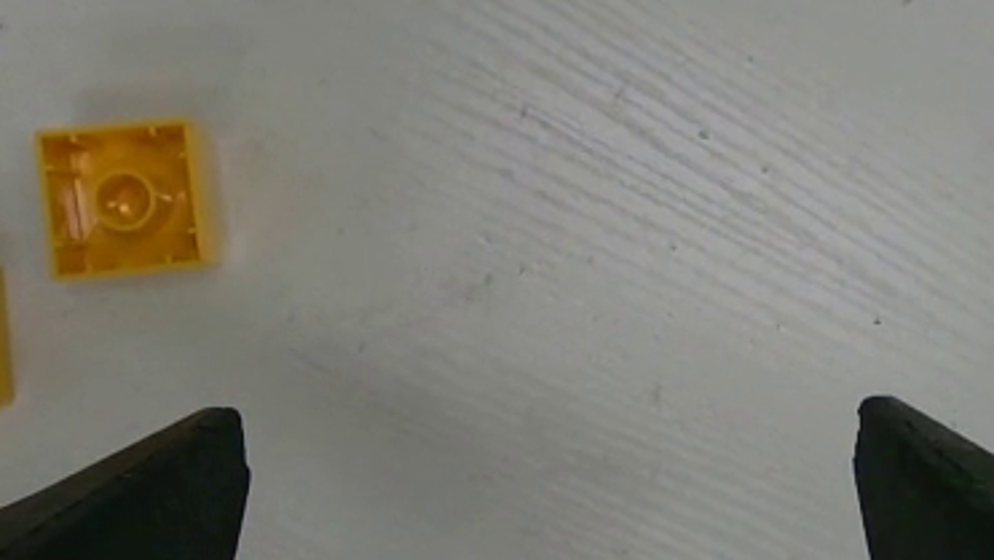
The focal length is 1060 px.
Before grasping the small orange-red lego at pixel (x=127, y=186), does the gripper need to go left?
(A) No
(B) Yes
(B)
How much does the wrist need to advance for the fingertips to be even with the small orange-red lego at pixel (x=127, y=186)?
(A) 4.6 centimeters
(B) 8.2 centimeters
(B)
